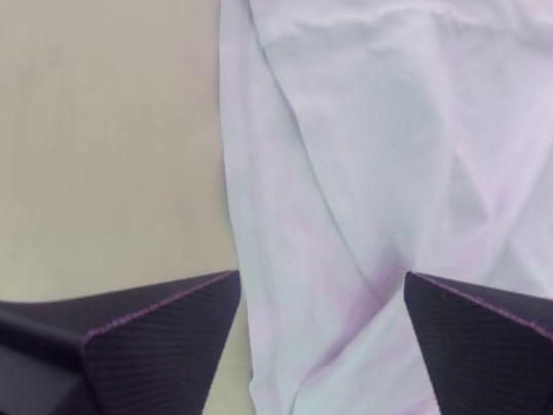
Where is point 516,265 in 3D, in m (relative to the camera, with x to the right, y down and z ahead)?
(0.212, 0.056, 0.263)

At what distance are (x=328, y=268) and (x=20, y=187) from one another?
195 millimetres

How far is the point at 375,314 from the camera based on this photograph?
231 mm

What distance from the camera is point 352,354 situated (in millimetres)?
230

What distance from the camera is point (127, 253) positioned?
187 millimetres

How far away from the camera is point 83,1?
0.163 m

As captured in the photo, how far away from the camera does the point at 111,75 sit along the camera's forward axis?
17.5 cm

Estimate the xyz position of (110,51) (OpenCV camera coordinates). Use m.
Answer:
(-0.097, -0.086, 0.173)

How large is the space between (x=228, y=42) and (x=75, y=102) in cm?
9.5

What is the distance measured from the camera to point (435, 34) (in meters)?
0.227

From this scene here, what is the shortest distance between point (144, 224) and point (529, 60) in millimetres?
360

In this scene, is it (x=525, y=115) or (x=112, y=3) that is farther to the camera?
(x=525, y=115)

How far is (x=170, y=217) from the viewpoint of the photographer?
192 mm

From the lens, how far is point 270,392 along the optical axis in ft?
0.713

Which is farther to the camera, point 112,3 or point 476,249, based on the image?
point 476,249

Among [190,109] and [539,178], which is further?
[539,178]

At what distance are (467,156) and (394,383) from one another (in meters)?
0.187

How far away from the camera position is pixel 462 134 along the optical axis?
0.241 m

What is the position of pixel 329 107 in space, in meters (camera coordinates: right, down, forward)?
(0.032, -0.061, 0.210)

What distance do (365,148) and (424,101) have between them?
6.1 centimetres

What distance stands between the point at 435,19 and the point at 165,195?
0.759 ft
